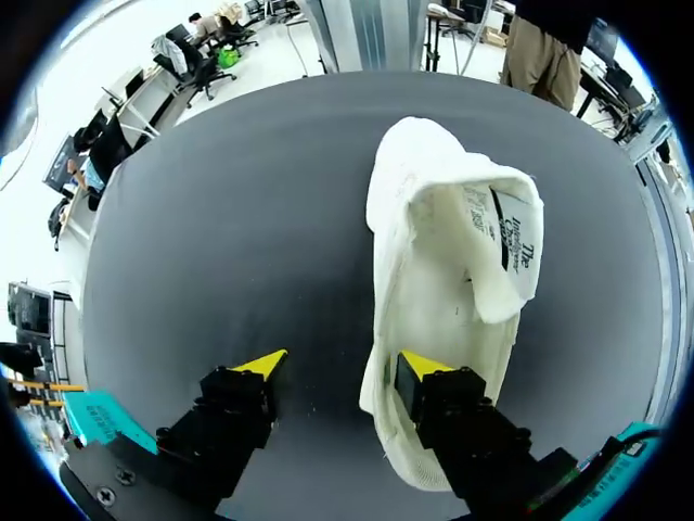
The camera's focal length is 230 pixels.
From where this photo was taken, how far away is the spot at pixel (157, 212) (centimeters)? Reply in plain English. The spot at pixel (157, 212) lies at roughly 28.6 centimetres from the camera.
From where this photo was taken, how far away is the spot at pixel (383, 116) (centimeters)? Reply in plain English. The spot at pixel (383, 116) lies at roughly 25.0 centimetres from the camera.
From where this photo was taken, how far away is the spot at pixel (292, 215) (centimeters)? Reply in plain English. The spot at pixel (292, 215) lies at roughly 23.2 centimetres from the camera.
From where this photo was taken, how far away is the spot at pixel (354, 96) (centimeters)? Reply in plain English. The spot at pixel (354, 96) lies at roughly 27.0 centimetres from the camera.
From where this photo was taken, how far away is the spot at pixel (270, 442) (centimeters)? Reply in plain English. The spot at pixel (270, 442) lies at roughly 17.7 centimetres from the camera.
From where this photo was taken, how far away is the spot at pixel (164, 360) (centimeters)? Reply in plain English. The spot at pixel (164, 360) lies at roughly 21.9 centimetres from the camera.
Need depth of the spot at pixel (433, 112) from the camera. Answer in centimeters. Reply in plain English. Along the camera's viewing axis, the spot at pixel (433, 112) is 24.2 centimetres out.
